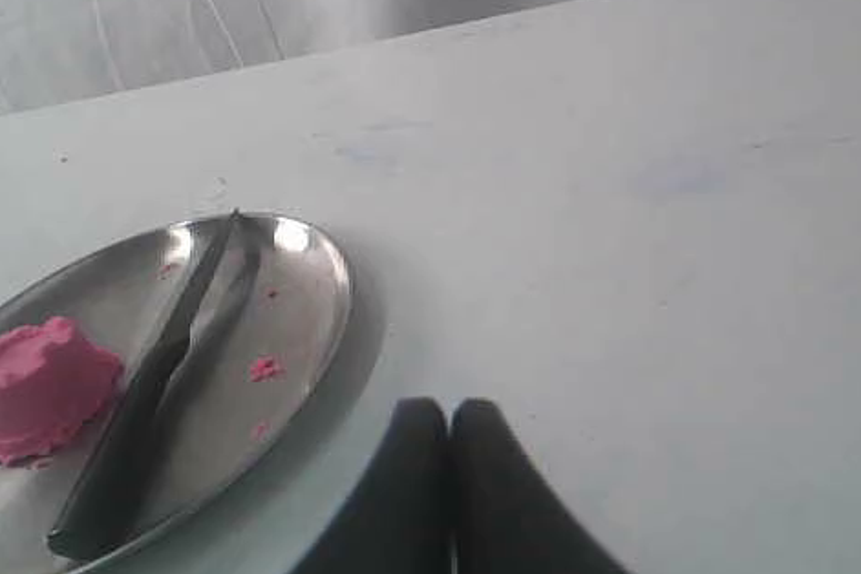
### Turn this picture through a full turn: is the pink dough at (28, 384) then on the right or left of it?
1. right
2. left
2

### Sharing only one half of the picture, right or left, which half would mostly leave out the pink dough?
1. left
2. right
2

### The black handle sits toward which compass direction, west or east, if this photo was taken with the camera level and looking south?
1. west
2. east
2

